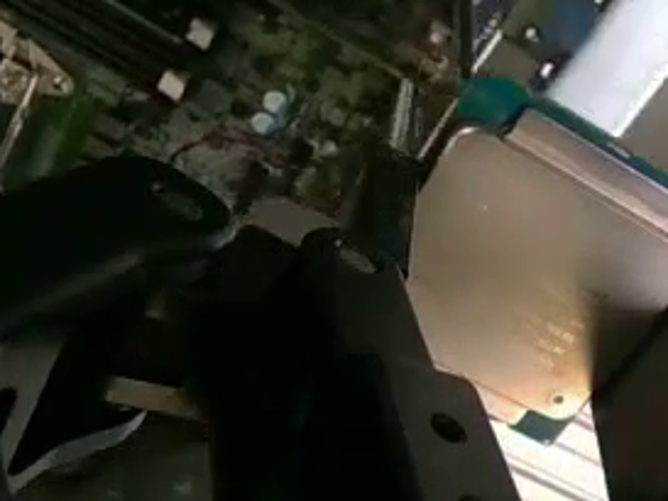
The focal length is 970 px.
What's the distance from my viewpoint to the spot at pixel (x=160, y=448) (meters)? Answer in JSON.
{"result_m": 0.411}
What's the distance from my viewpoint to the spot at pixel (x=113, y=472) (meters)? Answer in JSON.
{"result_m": 0.391}
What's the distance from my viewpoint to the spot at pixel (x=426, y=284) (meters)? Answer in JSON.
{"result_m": 0.150}
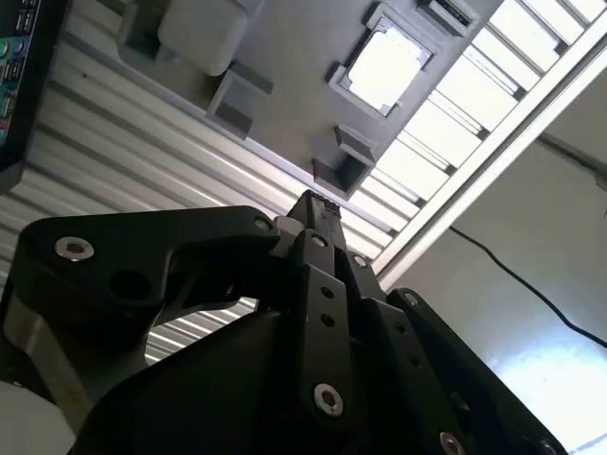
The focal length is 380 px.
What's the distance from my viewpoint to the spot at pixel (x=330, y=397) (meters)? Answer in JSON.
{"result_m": 0.066}
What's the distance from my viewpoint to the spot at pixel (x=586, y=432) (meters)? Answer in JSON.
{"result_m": 2.036}
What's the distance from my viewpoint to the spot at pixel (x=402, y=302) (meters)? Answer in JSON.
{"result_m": 0.111}
